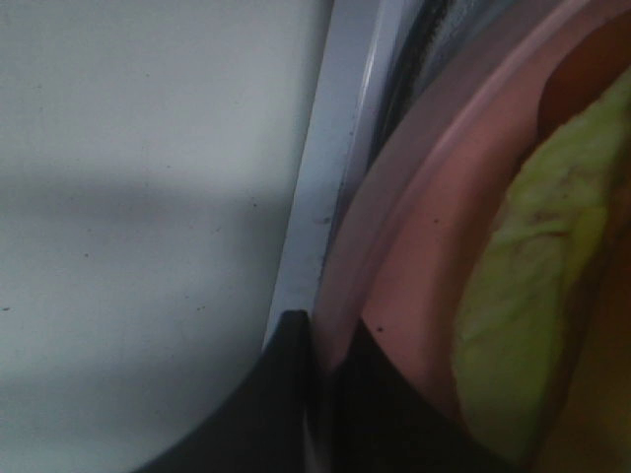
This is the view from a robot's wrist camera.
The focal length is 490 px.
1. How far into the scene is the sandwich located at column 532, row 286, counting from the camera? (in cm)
Depth: 12.8 cm.
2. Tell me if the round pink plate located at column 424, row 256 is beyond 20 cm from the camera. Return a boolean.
False
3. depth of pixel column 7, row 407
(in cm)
The depth is 16.1 cm.
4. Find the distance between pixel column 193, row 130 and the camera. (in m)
Roughly 0.171 m from the viewpoint.
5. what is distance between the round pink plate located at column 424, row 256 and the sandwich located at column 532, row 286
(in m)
About 0.031 m apart.
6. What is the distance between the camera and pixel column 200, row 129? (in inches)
Maybe 6.8 in.
